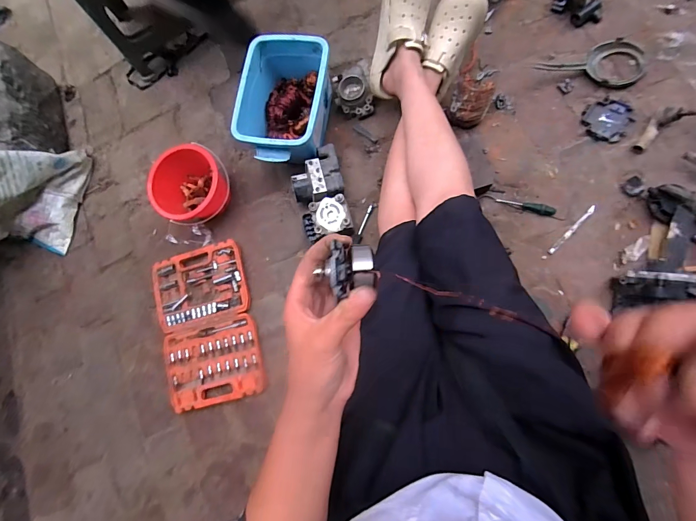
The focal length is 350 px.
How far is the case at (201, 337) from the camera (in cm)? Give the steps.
Edges: (193, 249), (222, 403)
Physical size ≈ 39.9 cm
Apparent size = √((222 − 193)² + (403 − 249)²) = 157 px
Distance = focal length × physical size ÷ apparent size = 350 × 39.9 ÷ 157 = 88.9 cm
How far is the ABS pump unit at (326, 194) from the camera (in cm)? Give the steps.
Edges: (327, 143), (349, 235)
Physical size ≈ 22.6 cm
Apparent size = √((349 − 327)² + (235 − 143)²) = 95 px
Distance = focal length × physical size ÷ apparent size = 350 × 22.6 ÷ 95 = 83.3 cm
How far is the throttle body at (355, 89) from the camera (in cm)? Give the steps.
Edges: (354, 64), (362, 119)
Physical size ≈ 13.8 cm
Apparent size = √((362 − 354)² + (119 − 64)²) = 56 px
Distance = focal length × physical size ÷ apparent size = 350 × 13.8 ÷ 56 = 86.2 cm
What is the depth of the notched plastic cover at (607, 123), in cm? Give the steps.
Edges: (580, 120), (635, 120)
Physical size ≈ 11.9 cm
Apparent size = 635 − 580 = 55 px
Distance = focal length × physical size ÷ apparent size = 350 × 11.9 ÷ 55 = 75.7 cm
